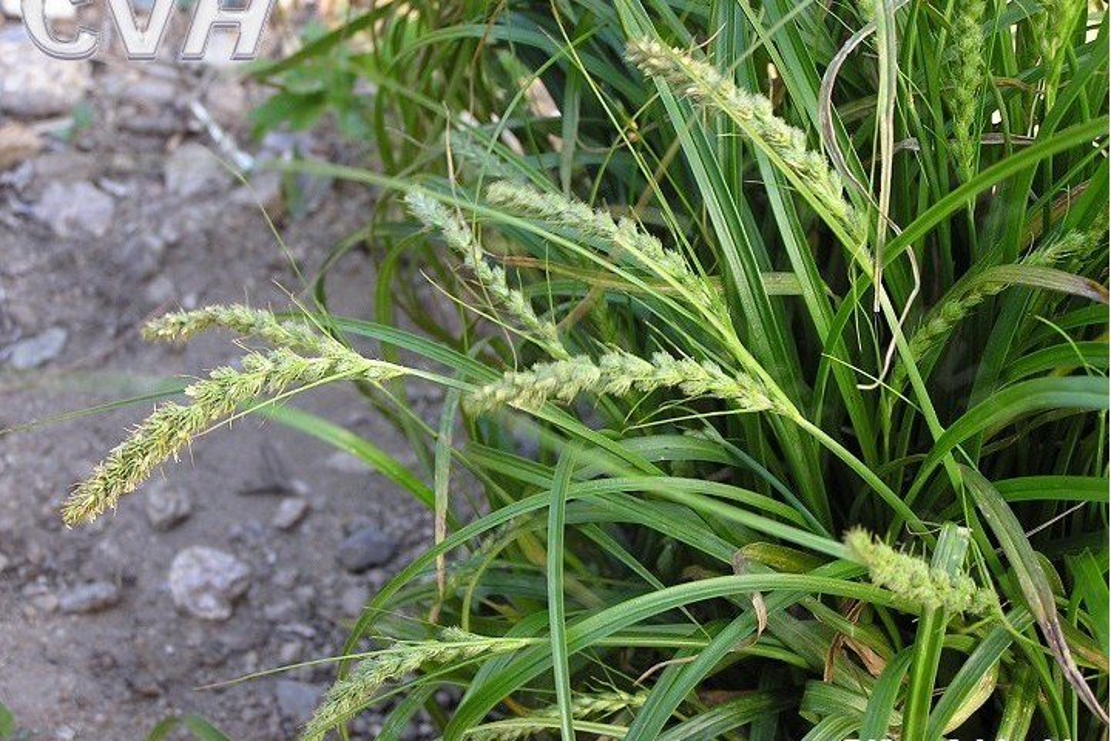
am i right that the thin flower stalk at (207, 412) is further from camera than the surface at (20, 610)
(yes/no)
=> No.
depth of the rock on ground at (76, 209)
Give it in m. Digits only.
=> 1.006
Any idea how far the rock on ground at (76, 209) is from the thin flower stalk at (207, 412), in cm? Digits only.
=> 48.8
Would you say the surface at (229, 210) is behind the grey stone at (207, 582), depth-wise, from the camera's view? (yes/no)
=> Yes.
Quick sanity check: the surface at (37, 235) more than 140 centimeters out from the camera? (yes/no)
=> No.
